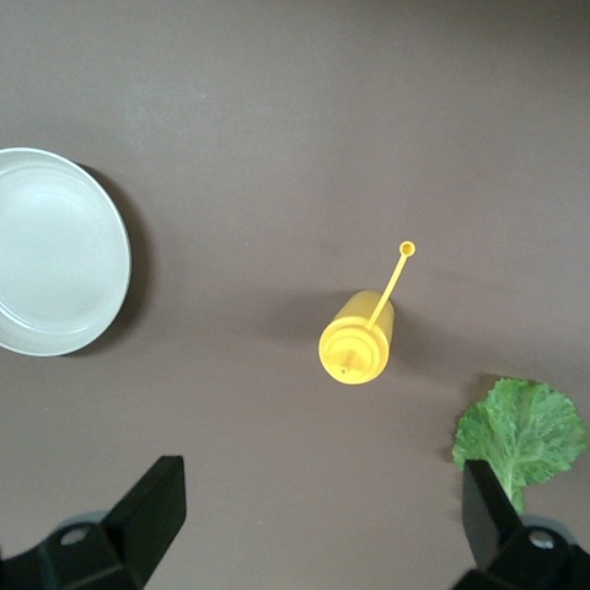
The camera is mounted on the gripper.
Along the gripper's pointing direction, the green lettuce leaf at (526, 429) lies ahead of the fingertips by 10.5 inches.
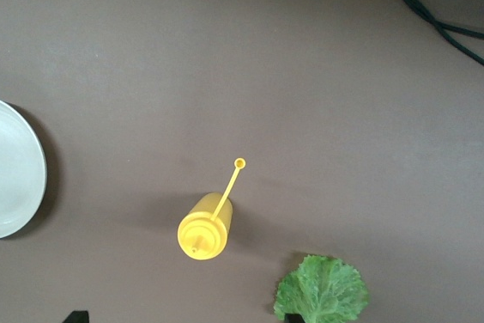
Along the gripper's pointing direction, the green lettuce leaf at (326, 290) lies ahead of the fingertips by 10.3 inches.
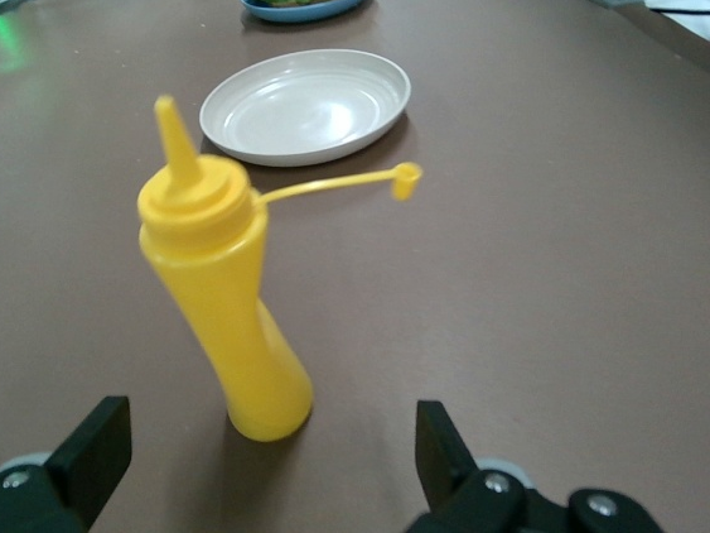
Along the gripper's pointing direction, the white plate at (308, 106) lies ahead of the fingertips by 13.4 inches.
